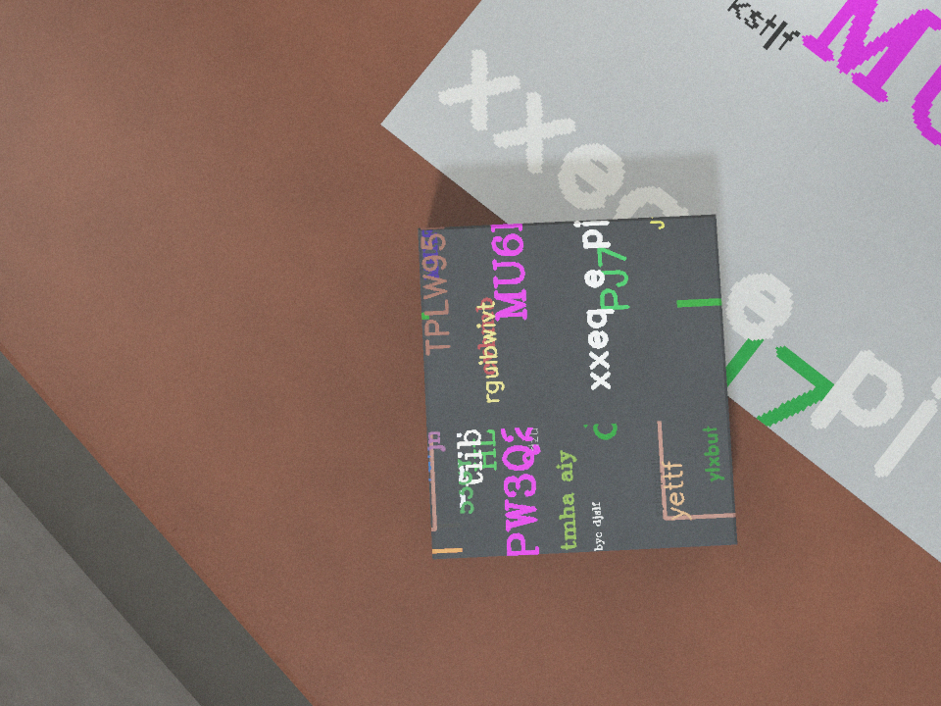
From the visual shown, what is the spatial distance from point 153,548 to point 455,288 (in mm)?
1004

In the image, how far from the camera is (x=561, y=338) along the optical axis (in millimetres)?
327

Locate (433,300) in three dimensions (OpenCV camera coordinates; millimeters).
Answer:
(-9, -13, 328)

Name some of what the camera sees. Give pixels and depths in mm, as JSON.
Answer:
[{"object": "box", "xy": [575, 386], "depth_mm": 326}]

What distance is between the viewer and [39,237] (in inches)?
14.17

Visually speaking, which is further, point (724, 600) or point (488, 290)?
point (724, 600)

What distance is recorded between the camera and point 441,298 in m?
0.328

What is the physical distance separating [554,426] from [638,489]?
0.083 ft

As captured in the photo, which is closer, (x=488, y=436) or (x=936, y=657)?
(x=488, y=436)

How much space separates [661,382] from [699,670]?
8.0 centimetres

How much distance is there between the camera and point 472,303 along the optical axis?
328 mm

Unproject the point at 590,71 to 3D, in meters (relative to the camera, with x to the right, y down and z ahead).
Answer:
(0.032, -0.076, 0.364)

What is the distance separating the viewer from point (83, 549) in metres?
1.267

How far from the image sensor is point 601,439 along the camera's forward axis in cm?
32.5

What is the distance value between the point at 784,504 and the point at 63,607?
0.909 m

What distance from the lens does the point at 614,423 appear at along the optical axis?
1.067 feet

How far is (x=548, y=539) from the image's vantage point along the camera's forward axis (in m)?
0.323
